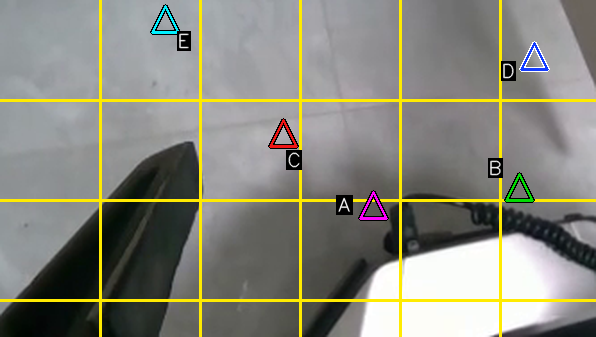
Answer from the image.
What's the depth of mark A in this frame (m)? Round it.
0.78
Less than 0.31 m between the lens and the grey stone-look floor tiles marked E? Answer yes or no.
no
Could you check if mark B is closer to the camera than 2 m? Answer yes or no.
yes
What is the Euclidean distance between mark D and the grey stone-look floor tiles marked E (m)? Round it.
0.52
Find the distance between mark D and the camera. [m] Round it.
0.83
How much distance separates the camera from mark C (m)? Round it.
0.78
